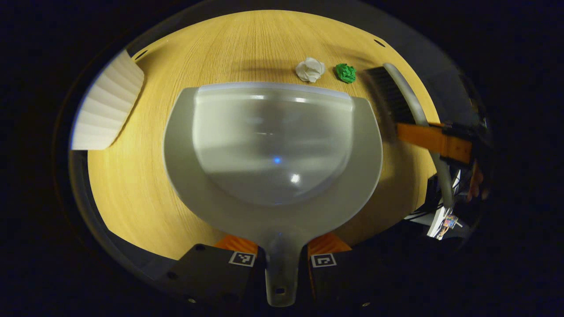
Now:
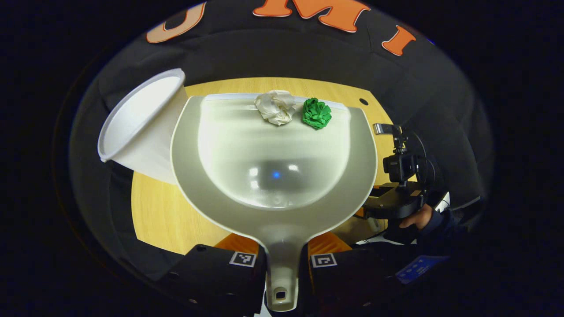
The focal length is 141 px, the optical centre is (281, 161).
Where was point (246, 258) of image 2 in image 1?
on the gripper
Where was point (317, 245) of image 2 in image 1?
on the gripper
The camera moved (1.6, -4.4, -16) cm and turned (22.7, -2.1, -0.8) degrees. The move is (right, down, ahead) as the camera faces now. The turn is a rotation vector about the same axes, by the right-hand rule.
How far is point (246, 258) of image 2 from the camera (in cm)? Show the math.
Match in image 1: it moves with the camera, so can't triangulate
Depth ≈ 6.5 cm
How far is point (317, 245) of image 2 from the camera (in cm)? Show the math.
Match in image 1: it moves with the camera, so can't triangulate
Depth ≈ 8.4 cm
